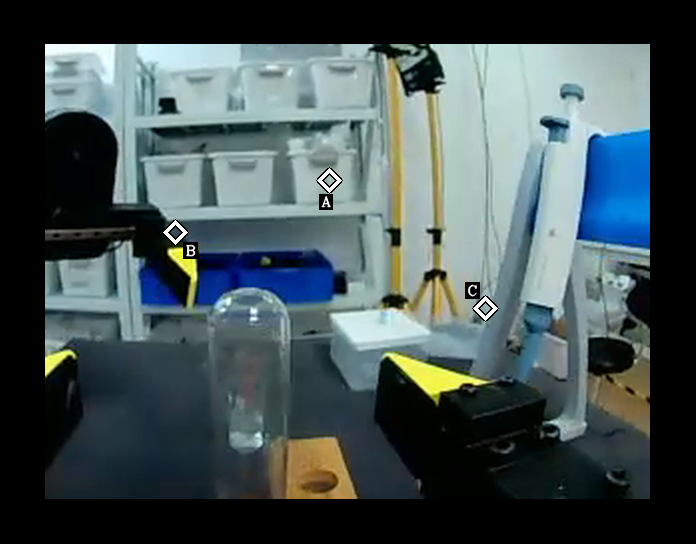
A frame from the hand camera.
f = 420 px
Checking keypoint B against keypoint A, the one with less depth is keypoint A.
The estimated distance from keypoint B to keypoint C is 1.98 m.
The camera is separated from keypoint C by 2.67 m.
